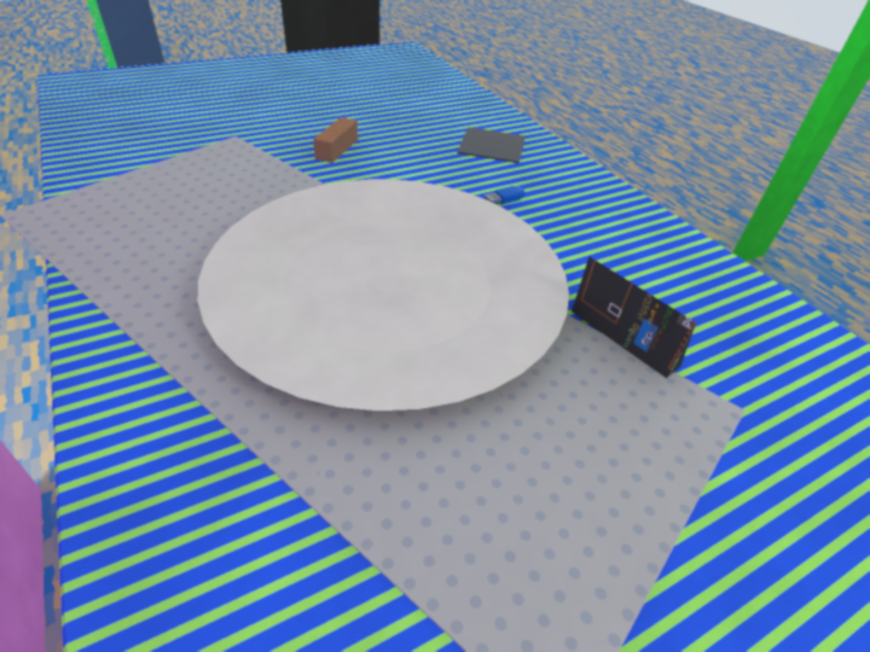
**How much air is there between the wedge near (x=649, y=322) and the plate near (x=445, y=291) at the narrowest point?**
0.5 centimetres

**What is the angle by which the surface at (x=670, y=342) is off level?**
90 deg

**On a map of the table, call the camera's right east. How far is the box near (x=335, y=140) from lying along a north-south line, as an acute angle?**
15 deg

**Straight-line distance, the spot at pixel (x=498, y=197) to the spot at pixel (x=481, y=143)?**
12.6 centimetres

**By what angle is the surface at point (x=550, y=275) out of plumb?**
83 deg

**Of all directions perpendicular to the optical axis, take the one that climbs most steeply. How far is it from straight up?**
43 deg

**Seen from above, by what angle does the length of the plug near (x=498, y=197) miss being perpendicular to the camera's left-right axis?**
57 deg

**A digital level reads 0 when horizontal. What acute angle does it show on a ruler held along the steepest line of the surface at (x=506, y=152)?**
1 deg

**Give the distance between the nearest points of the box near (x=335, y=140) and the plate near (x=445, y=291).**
6.7 centimetres

